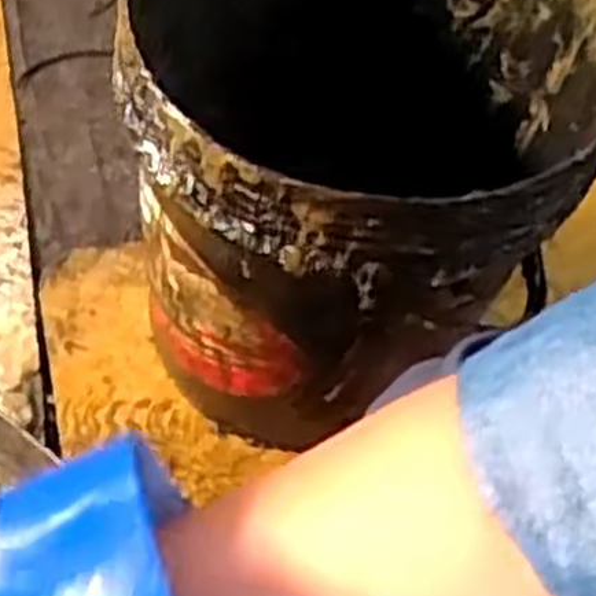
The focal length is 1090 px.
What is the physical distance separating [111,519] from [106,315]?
0.582m

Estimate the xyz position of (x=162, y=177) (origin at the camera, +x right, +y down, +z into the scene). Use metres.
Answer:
(-0.075, -0.066, 0.596)

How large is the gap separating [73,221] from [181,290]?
22.7 centimetres

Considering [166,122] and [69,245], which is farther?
[69,245]

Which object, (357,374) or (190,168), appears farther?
(357,374)

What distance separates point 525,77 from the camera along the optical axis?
2.332 feet

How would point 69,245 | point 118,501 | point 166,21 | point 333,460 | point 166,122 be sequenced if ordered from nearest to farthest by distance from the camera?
point 118,501
point 333,460
point 166,122
point 166,21
point 69,245

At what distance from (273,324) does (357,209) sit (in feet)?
0.487

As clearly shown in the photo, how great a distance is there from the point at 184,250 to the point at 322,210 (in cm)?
13.4

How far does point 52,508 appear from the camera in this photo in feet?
0.959

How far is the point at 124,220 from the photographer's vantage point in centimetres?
89.3

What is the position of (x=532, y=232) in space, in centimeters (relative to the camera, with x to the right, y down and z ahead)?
(12.4, -3.5, 59.2)

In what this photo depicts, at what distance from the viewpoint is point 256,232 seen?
57.2cm

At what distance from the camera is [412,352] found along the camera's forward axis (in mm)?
665

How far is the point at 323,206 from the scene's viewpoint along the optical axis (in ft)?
1.769

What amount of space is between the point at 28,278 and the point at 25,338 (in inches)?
2.00

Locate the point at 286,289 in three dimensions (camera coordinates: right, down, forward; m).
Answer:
(-0.007, -0.005, 0.616)

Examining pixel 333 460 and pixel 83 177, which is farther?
pixel 83 177

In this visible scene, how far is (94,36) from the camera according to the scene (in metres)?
0.955

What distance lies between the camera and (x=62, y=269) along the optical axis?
0.863 meters

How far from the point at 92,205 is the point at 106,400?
175 mm

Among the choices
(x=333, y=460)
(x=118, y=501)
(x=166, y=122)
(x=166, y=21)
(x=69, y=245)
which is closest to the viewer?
(x=118, y=501)

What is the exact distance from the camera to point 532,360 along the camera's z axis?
11.93 inches
